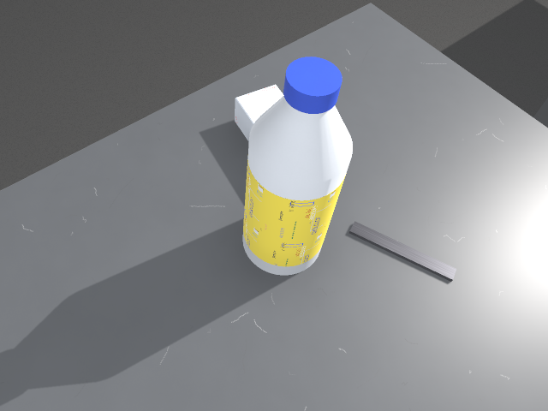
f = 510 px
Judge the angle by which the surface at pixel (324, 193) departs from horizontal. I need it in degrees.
90°
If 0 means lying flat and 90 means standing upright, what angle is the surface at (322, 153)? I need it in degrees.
61°
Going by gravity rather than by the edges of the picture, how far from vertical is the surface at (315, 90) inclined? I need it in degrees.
90°
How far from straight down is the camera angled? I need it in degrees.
34°
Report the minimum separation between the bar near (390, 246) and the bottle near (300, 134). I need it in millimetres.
24 mm
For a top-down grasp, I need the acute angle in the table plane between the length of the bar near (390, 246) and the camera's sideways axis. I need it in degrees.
27°
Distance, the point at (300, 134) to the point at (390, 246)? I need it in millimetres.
170 mm
